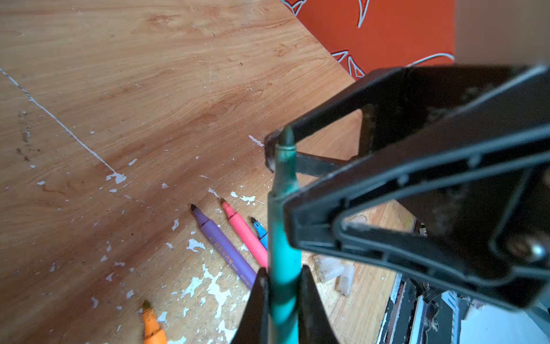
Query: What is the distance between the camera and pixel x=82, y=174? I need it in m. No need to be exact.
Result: 0.20 meters
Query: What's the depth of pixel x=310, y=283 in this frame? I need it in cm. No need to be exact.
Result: 8 centimeters
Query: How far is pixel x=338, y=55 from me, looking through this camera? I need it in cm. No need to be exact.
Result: 59 centimeters
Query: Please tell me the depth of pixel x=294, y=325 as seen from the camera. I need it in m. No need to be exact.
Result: 0.07 meters
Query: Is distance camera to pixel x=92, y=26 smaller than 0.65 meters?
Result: Yes
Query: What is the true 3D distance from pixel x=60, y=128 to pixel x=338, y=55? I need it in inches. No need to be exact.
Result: 25 inches
